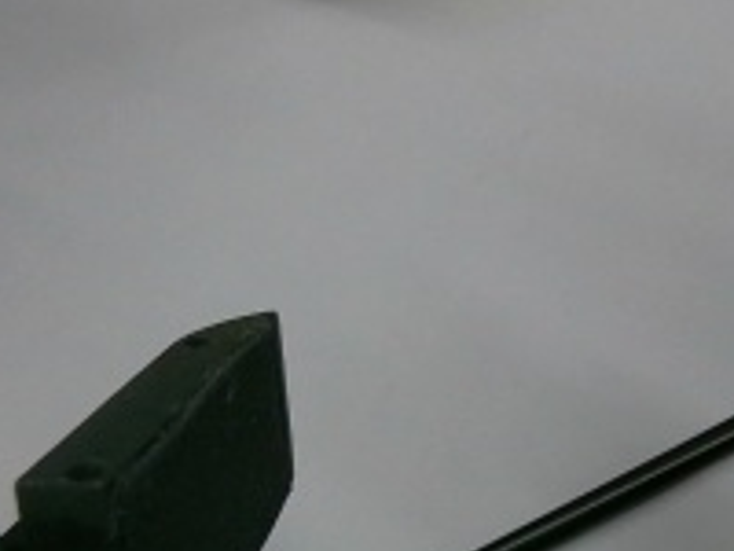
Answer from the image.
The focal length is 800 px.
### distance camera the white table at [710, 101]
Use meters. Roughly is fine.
Approximately 0.19 m

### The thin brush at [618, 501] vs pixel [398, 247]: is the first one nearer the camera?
Yep

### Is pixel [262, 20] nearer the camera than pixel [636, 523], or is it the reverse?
Pixel [636, 523]

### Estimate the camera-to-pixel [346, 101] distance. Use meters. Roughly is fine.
Approximately 0.22 m

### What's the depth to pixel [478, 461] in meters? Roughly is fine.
Approximately 0.15 m

